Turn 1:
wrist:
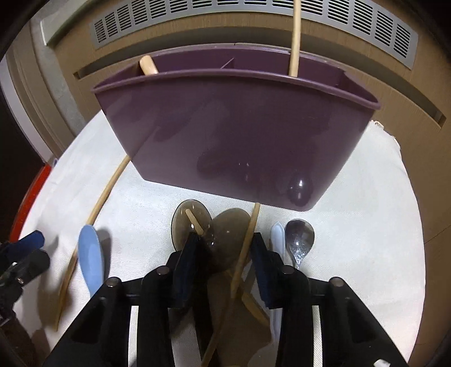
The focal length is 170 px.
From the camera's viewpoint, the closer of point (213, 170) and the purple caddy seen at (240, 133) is the purple caddy seen at (240, 133).
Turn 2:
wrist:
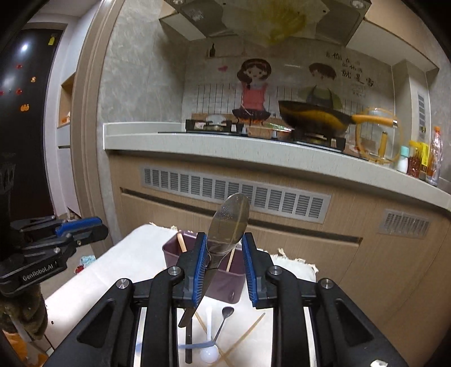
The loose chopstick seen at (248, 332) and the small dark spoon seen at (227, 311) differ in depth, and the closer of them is the loose chopstick.
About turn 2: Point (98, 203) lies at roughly 570 millimeters from the camera.
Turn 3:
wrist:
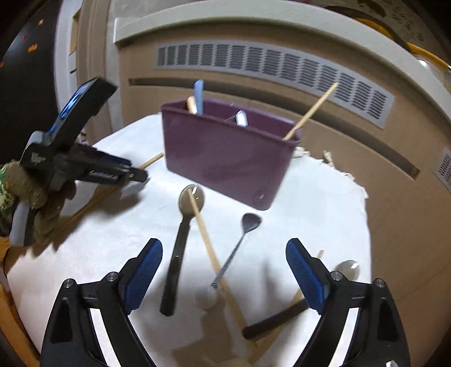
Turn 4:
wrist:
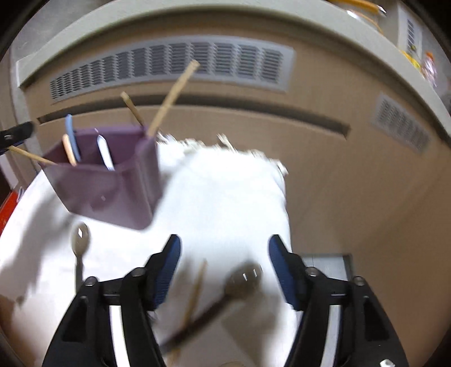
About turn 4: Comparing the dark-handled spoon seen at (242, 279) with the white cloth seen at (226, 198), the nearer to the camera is the dark-handled spoon.
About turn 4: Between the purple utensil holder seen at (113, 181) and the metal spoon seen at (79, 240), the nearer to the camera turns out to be the purple utensil holder.
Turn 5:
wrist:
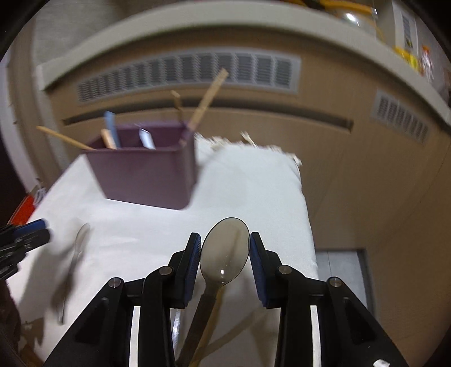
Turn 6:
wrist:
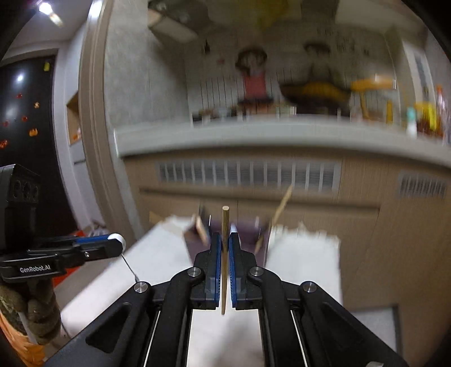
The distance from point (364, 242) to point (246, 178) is 424 millimeters.
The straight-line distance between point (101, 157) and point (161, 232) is 382 millimeters.
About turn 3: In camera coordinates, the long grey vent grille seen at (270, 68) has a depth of 271 millimeters.
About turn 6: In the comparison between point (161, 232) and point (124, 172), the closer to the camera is point (161, 232).
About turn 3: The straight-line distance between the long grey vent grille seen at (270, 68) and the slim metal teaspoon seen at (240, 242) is 321 millimeters.
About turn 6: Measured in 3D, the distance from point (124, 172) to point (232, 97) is 730 millimeters.
